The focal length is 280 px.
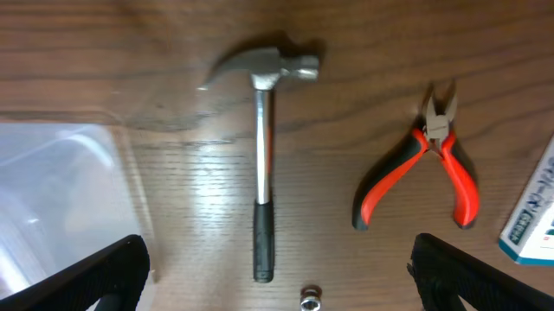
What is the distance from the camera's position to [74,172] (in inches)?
7.94

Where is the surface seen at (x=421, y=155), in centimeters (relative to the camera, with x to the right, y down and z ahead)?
(9.3, 0.0, 17.6)

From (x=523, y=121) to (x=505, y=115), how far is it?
0.044 feet

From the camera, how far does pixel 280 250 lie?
230 mm

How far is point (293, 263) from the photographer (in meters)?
0.236

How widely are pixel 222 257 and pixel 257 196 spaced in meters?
0.075

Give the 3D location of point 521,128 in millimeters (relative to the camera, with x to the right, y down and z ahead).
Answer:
(160, -17, 180)

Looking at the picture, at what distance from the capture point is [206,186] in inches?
8.04

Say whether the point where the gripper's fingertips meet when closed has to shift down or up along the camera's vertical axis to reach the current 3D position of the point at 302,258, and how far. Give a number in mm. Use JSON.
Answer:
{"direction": "down", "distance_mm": 52}

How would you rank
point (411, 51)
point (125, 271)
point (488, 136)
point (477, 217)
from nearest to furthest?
point (125, 271) → point (411, 51) → point (488, 136) → point (477, 217)

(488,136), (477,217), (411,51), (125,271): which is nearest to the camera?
(125,271)

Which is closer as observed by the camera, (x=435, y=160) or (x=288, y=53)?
(x=288, y=53)

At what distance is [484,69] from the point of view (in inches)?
6.49

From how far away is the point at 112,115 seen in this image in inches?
7.16

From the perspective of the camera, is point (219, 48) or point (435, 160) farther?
point (435, 160)

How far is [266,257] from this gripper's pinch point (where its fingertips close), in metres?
0.132

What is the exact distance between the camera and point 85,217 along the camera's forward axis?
0.720 feet

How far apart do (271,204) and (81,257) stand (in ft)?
0.577

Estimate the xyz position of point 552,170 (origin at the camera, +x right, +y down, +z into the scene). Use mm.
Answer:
(180, 11, 181)

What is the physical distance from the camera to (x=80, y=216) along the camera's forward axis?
8.62 inches

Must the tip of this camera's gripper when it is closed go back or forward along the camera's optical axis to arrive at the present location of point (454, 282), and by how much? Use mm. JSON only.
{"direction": "back", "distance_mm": 21}

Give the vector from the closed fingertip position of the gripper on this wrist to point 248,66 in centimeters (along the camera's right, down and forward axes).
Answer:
(-1.4, -8.3, 5.9)

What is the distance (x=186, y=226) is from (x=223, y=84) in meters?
0.118

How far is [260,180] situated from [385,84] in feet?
0.327

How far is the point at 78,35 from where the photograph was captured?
161 mm

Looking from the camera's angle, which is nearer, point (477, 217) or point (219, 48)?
point (219, 48)

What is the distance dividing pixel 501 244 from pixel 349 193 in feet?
0.426
